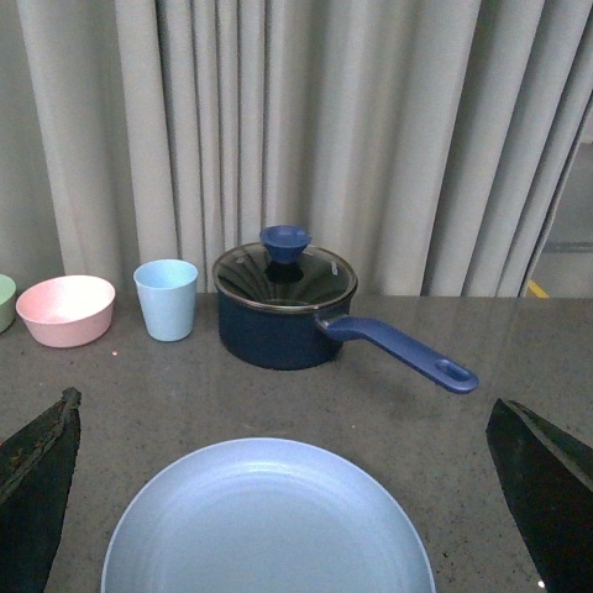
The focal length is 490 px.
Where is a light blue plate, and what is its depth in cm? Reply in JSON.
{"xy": [264, 519], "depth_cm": 38.2}
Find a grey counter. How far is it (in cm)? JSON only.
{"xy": [536, 357], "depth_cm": 58.9}
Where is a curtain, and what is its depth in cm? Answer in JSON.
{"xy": [214, 124], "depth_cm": 57.8}
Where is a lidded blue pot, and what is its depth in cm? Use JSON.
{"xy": [282, 315], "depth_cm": 51.4}
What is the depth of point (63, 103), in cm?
57.0
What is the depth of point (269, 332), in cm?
53.1
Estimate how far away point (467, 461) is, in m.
0.445
